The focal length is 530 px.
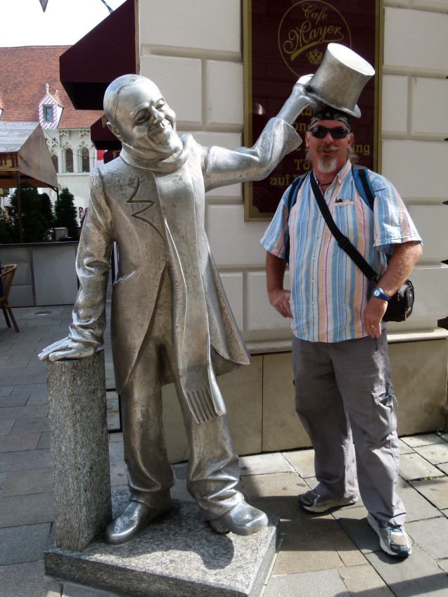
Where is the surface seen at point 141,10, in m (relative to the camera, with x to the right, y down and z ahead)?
(-0.47, -1.65, 3.02)

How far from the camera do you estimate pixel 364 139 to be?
3462 mm

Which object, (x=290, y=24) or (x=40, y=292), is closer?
(x=290, y=24)

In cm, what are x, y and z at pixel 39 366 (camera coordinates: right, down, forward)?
(-205, 76, 603)

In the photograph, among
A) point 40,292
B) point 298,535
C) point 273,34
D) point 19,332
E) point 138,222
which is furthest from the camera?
point 40,292

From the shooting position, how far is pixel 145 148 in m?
2.02

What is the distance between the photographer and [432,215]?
3.68 metres

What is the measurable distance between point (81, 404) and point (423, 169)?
276cm

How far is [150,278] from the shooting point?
213 cm

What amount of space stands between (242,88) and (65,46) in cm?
4441

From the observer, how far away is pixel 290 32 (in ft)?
10.8

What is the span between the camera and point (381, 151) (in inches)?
139

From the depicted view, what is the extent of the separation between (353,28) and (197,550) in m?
3.15

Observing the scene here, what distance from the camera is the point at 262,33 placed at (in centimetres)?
323

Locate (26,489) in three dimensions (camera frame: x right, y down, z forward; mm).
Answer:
(-1167, 1126, 3221)

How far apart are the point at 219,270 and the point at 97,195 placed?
1.38 metres

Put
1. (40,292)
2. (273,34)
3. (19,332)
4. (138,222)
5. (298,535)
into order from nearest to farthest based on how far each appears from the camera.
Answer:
(138,222) → (298,535) → (273,34) → (19,332) → (40,292)

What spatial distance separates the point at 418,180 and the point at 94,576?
3058 mm

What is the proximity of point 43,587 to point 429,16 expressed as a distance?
397cm

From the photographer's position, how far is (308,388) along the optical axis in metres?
2.66

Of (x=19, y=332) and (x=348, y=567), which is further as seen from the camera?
(x=19, y=332)

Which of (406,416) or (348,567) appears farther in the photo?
(406,416)

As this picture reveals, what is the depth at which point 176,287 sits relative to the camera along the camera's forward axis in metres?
2.10
